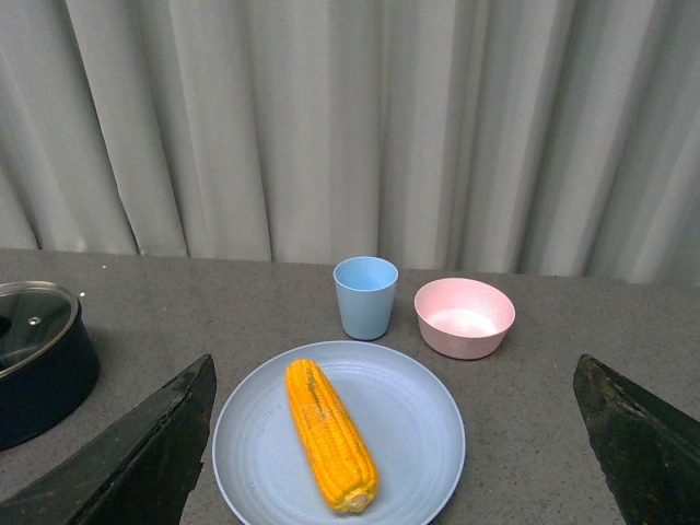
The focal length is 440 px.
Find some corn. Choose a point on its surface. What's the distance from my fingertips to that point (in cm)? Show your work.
Where the fingertips would meet: at (384, 365), depth ~ 10.0 cm
Corn: at (341, 462), depth ~ 33.8 cm
Ahead = object depth - fingertip depth = 33.8 - 10.0 = 23.8 cm
Right of the fingertips ~ -1.5 cm
Down from the fingertips ~ 12.9 cm
Total distance = sqrt(ahead**2 + right**2 + down**2) = sqrt(23.8**2 + (-1.5)**2 + 12.9**2) = 27.1 cm
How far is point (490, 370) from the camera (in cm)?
49.5
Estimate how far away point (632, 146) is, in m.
0.596
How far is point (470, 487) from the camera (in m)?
0.373
